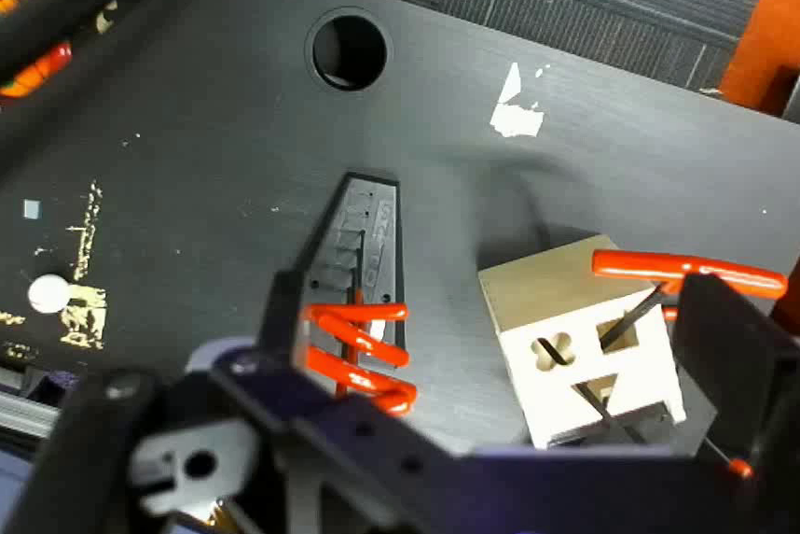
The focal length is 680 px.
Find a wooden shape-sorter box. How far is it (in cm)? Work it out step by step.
Pixel: (553, 302)
Endpoints: (508, 368), (663, 320)
Span in pixels = sqrt((663 - 508)^2 + (368 - 320)^2) = 162 px
True span ≈ 14.3 cm
Distance from the camera = focal length * true span / span in pixels = 680 * 14.3 / 162 = 60.0 cm
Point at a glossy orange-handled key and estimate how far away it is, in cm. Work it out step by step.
Pixel: (614, 262)
Endpoints: (592, 267), (787, 284)
Span in pixels = sqrt((787 - 592)^2 + (284 - 267)^2) = 196 px
True span ≈ 13.5 cm
Distance from the camera = focal length * true span / span in pixels = 680 * 13.5 / 196 = 46.8 cm
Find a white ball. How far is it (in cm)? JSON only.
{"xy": [51, 288], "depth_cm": 74.2}
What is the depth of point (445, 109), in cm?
68.8
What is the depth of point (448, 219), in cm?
72.4
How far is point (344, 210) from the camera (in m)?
0.704
